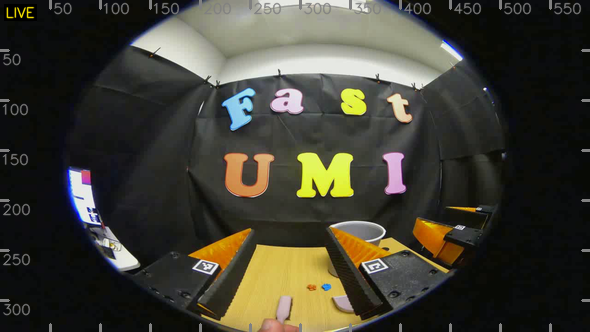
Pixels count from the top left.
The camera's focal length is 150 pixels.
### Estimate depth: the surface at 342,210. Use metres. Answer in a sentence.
Measured from the camera, the surface at 342,210 is 0.799 metres away.

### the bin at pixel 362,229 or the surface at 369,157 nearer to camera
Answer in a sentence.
In this photo, of the bin at pixel 362,229 and the surface at 369,157, the one closer to the camera is the bin at pixel 362,229.

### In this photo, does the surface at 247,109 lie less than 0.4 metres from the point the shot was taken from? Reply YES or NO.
NO

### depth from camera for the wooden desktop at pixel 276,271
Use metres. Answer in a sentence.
The scene depth at the wooden desktop at pixel 276,271 is 0.460 metres.

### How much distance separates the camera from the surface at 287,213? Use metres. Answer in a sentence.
The surface at 287,213 sits 0.782 metres from the camera.

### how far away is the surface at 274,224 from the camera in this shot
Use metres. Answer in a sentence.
The surface at 274,224 lies at roughly 0.764 metres from the camera.

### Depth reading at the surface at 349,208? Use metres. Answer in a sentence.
From where the picture was taken, the surface at 349,208 is about 0.804 metres away.

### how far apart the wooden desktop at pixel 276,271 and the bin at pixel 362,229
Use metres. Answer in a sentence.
The real-world distance between the wooden desktop at pixel 276,271 and the bin at pixel 362,229 is approximately 0.406 metres.

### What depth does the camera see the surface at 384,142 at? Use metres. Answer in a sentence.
The surface at 384,142 sits 0.843 metres from the camera.

